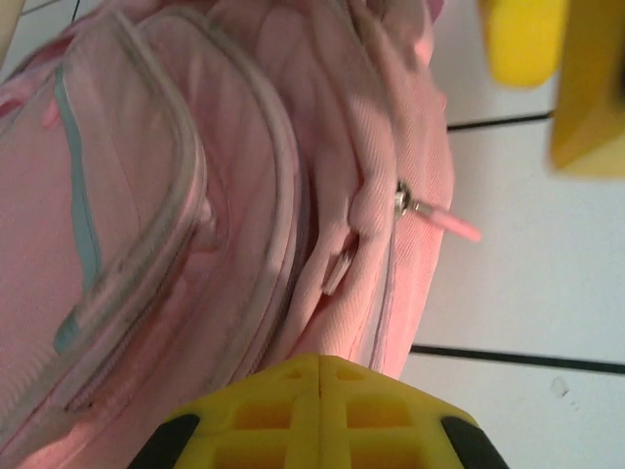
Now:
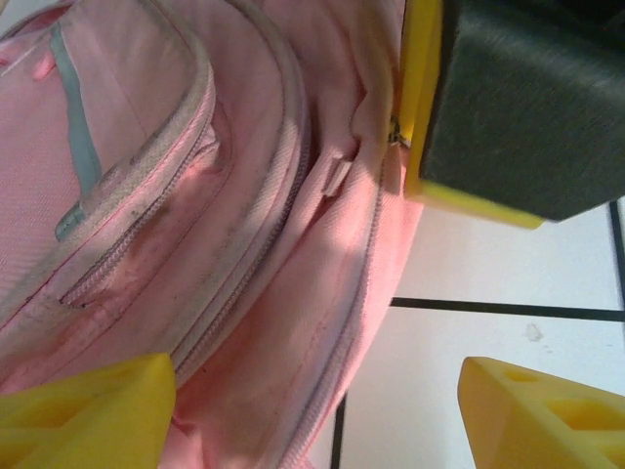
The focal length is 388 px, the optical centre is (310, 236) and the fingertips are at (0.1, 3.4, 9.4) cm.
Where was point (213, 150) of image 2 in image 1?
[209, 228]
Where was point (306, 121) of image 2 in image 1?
[301, 201]
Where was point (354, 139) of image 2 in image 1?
[352, 232]
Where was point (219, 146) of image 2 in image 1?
[215, 221]
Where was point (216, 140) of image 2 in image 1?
[211, 215]
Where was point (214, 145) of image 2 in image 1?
[210, 222]
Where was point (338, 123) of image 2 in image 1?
[337, 202]
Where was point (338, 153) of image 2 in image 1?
[337, 246]
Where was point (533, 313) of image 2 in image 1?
[558, 365]
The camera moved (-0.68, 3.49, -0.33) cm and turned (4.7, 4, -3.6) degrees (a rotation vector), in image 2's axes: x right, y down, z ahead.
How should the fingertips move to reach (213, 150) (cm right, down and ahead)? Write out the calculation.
In image 1: (209, 228)
Lens distortion: small
With the camera's turn undone = (209, 228) rotated by (-4.7, -4, 3.6) degrees = (179, 253)
Shift in y = 253 - 150 = 103 px
Pixels from centre = 253 - 236 = 17 px
Depth = (focal length * move down - pixels from centre * move ahead) / shift = (388 * 3.49 - 17 * (-0.33)) / 103 = (1354.12 - (-5.61)) / 103 = 1359.73 / 103 = 13.2 cm
Right of the camera = (x - centre x) * depth / focal length = (213 - 310) * 13.2 / 388 = -3.3 cm
Down from the camera = (y - centre y) * depth / focal length = (150 - 236) * 13.2 / 388 = -2.9 cm
From the fingertips = (right, down, depth) - fingertips = (-3.3, -2.9, 13.2) - (0.1, 3.4, 9.4) = (-3.4, -6.3, 3.8) cm
Would closing now pinch that exact spot? no
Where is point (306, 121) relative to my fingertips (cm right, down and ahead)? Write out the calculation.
In image 1: (301, 201)
Lens distortion: small
With the camera's turn undone = (301, 201) rotated by (-4.7, -4, 3.6) degrees = (275, 231)
Shift in y = 231 - 121 = 110 px
Pixels from centre = 231 - 236 = -5 px
Depth = (focal length * move down - pixels from centre * move ahead) / shift = (388 * 3.49 - (-5) * (-0.33)) / 110 = (1354.12 - 1.65) / 110 = 1352.47 / 110 = 12.3 cm
Right of the camera = (x - centre x) * depth / focal length = (306 - 310) * 12.3 / 388 = -0.1 cm
Down from the camera = (y - centre y) * depth / focal length = (121 - 236) * 12.3 / 388 = -3.6 cm
From the fingertips = (right, down, depth) - fingertips = (-0.1, -3.6, 12.3) - (0.1, 3.4, 9.4) = (-0.2, -7.0, 2.9) cm
Would closing now pinch that exact spot? no
